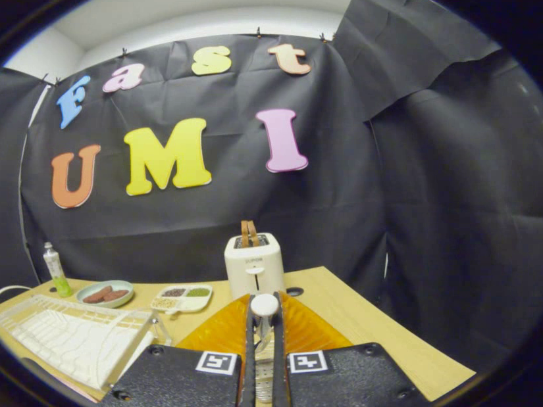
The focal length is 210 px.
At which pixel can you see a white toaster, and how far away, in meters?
(254, 264), 0.407 meters

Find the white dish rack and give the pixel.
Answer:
(74, 338)

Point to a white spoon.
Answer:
(265,304)

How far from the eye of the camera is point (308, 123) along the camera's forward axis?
0.80 m

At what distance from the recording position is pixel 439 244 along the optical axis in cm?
50.4

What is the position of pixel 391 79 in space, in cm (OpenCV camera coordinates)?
(45.7, -54.6, 56.0)

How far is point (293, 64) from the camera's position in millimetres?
811

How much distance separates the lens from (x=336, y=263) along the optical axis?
79.4 centimetres

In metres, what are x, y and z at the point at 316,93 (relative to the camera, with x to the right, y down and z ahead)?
(0.205, -0.567, 0.808)

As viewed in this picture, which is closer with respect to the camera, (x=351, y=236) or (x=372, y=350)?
(x=372, y=350)

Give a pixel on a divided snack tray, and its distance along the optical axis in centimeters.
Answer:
(181,296), 50.7 centimeters

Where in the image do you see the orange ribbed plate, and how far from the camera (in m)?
(223, 330), 0.085 m

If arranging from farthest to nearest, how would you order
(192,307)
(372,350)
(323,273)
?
1. (323,273)
2. (192,307)
3. (372,350)

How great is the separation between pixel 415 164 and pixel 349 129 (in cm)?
35.1

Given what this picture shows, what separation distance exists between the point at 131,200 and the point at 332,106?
0.95 metres

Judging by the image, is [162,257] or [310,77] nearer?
[162,257]

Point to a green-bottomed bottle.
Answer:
(56, 269)

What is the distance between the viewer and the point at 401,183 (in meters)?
0.69

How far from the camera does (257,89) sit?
31.22 inches

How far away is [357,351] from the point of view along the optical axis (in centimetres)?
5.6

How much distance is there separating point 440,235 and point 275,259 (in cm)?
53.4

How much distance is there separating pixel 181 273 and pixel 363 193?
31.38 inches

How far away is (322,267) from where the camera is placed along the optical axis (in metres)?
0.69
